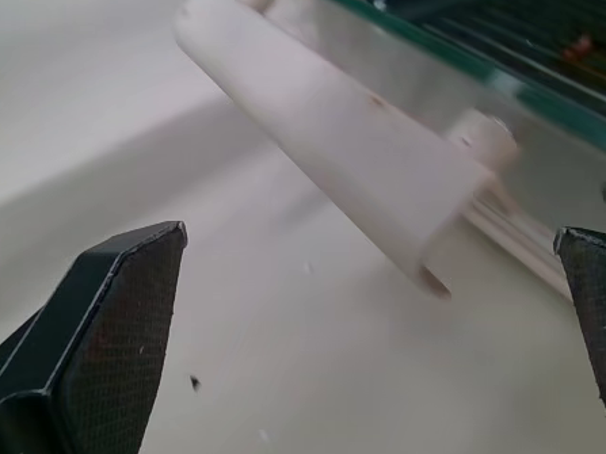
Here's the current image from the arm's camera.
Based on this photo, what's the distance between the spot at (174,229) and the spot at (583,297) in m? Round it. 0.07 meters.
Camera-wise, the spot at (35,353) or the spot at (174,229), which is closer? The spot at (35,353).
Depth estimate for the spot at (491,34), please. [m] Round it. 0.31 meters.
What is the distance between the spot at (69,445) and the spot at (491,34), measured point to point in m? Round it. 0.31 meters.
How far is the spot at (69,445) from where the picture was taken in m? Round it. 0.06 meters.
